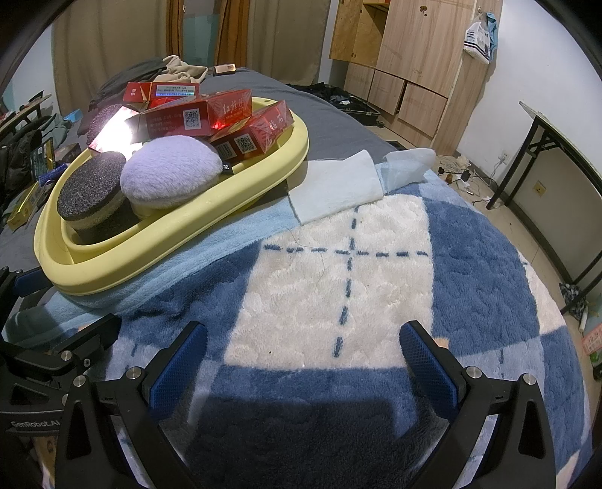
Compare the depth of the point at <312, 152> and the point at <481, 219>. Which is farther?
point at <312, 152>
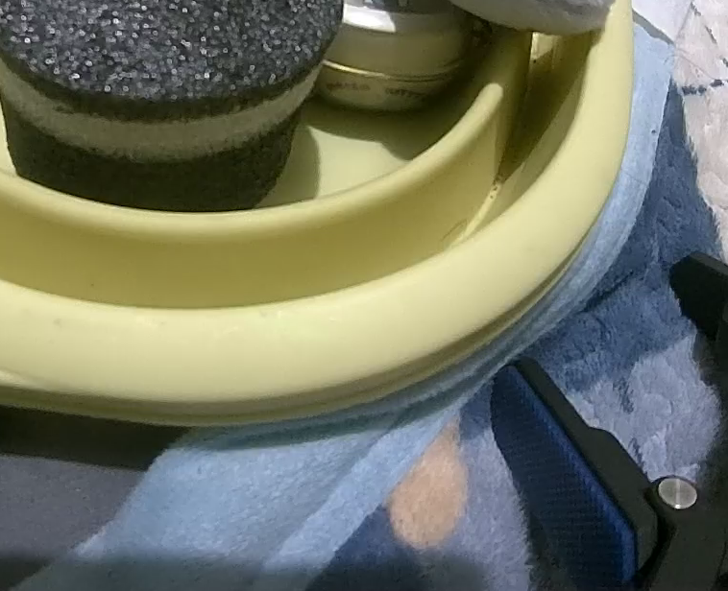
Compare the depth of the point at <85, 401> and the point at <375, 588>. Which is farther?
point at <375, 588>
